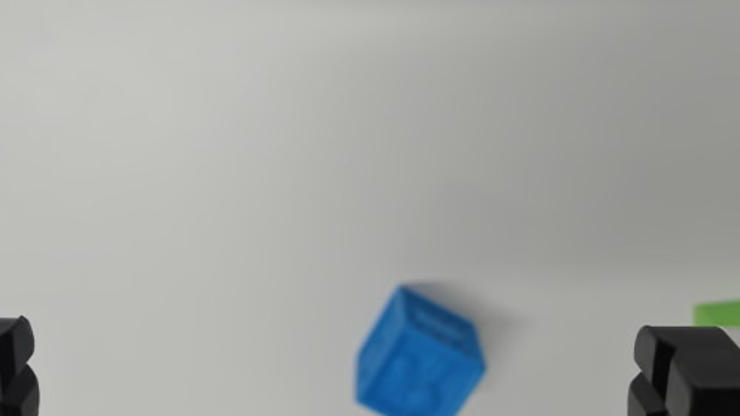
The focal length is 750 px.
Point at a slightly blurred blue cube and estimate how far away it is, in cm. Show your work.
Location: (419, 363)
Edge pixels: (371, 330), (472, 390)
Apparent size = sqrt((472 - 371)^2 + (390 - 330)^2) = 117 px
True size ≈ 6.9 cm
Depth = focal length * true size / apparent size = 750 * 6.9 / 117 = 44.2 cm
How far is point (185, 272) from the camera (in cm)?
46.1
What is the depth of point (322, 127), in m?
0.44
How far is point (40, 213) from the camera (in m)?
0.46
